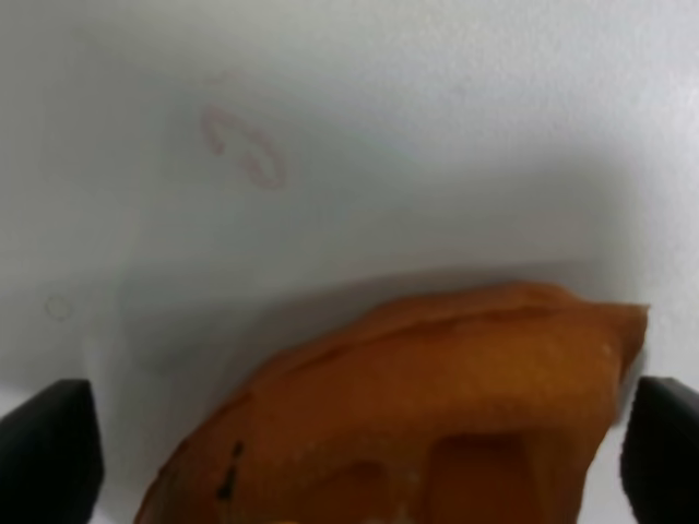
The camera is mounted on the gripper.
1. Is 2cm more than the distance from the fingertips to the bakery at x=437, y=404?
No
